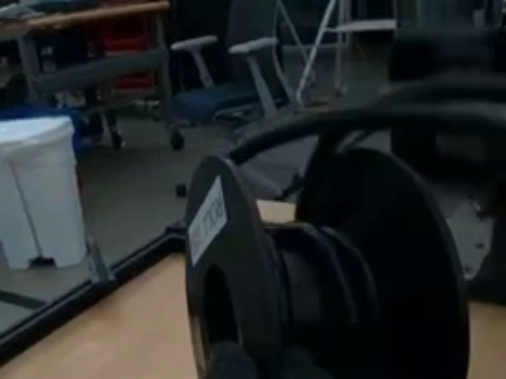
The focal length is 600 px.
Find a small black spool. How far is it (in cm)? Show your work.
Location: (339, 282)
Endpoints: (188, 298), (464, 298)
Apparent span = 464 - 188 = 276 px
Actual span: about 6.3 cm
Distance = focal length * actual span / apparent span = 600 * 6.3 / 276 = 13.7 cm
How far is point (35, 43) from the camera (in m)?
3.335
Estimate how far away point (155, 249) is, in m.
0.687
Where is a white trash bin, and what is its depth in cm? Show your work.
Location: (21, 151)
Endpoints: (16, 119), (32, 262)
Apparent span = sqrt((32 - 16)^2 + (262 - 119)^2) = 144 px
Actual span: about 62.0 cm
Distance = focal length * actual span / apparent span = 600 * 62.0 / 144 = 258.3 cm
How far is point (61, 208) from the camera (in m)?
2.555
